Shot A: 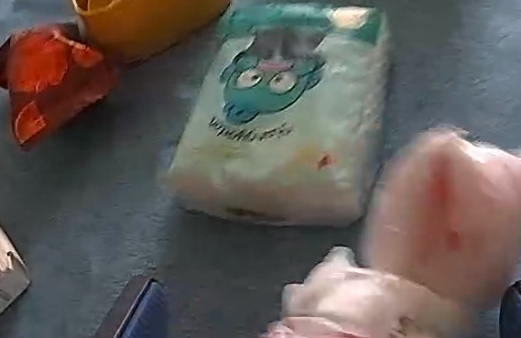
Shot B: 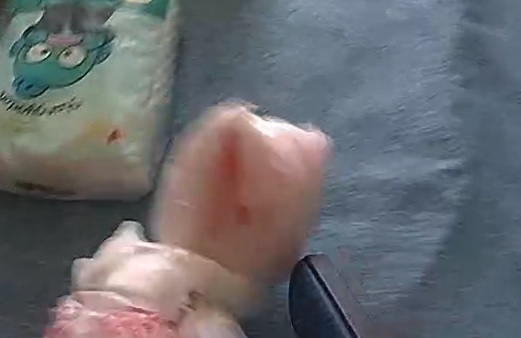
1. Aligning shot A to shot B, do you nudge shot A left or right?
left
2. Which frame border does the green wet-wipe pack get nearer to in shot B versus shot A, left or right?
left
